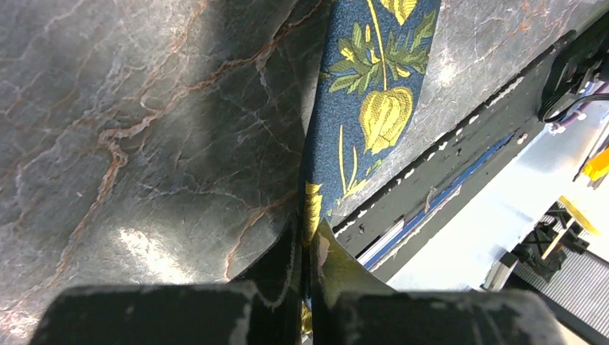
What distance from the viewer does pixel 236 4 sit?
0.093m

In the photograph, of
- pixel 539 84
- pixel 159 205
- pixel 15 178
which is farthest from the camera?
pixel 539 84

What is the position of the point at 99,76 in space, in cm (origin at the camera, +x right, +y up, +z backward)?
(-4.8, 2.3, -8.1)

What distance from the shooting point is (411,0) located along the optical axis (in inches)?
4.88

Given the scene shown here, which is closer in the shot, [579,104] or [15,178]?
[15,178]

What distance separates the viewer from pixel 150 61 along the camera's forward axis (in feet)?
0.284

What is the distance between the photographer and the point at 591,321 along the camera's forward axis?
236.3 centimetres

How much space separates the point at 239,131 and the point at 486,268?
2.139ft

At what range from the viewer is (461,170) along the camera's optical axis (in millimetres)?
273

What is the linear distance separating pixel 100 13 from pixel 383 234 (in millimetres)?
210

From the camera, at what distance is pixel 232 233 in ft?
0.458

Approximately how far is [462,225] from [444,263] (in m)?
0.060

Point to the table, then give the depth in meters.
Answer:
[127,101], 0.088 meters

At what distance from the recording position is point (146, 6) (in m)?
0.080

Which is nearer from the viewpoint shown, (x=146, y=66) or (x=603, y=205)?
(x=146, y=66)

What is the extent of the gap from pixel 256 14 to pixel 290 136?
1.85 inches

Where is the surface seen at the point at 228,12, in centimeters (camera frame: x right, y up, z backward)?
(-2.0, 4.3, -9.3)

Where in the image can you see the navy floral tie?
[374, 85]

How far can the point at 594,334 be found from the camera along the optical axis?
2.329 meters
